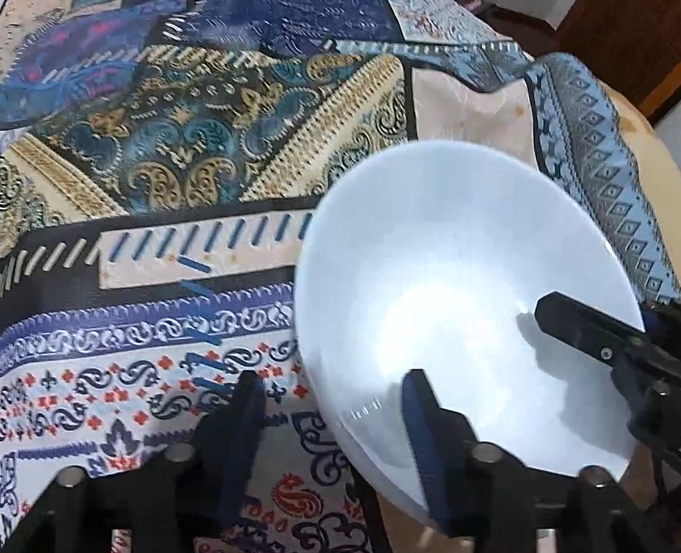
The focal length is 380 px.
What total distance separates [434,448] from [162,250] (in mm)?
124

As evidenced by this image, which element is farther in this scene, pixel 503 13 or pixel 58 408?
pixel 503 13

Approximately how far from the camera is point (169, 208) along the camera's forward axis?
149mm

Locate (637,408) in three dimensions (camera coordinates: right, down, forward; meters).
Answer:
(0.096, 0.042, 0.090)

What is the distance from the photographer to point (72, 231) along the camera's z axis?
0.134 metres

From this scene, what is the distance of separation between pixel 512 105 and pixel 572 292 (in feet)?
0.416

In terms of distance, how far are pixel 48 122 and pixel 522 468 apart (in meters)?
0.254

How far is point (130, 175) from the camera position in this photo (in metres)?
0.146

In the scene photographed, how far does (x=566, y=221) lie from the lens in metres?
0.152

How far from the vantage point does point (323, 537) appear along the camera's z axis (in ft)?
0.349

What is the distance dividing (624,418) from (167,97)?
24.4cm

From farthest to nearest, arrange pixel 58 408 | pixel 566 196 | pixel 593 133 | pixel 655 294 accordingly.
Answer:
pixel 593 133 → pixel 655 294 → pixel 566 196 → pixel 58 408

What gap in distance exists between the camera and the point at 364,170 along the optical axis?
13.2 centimetres

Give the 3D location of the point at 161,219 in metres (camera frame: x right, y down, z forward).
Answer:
(-0.075, -0.024, 0.147)

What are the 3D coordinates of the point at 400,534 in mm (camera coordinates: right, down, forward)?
(22, 91, 111)

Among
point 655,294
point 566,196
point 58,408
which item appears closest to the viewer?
point 58,408

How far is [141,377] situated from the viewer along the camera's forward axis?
12.0 centimetres

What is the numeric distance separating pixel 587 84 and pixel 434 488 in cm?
29.5

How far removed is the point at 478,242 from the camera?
0.166 m

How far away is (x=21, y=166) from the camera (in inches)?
5.60

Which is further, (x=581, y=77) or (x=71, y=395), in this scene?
(x=581, y=77)

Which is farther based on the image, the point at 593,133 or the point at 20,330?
the point at 593,133

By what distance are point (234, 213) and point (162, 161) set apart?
42mm
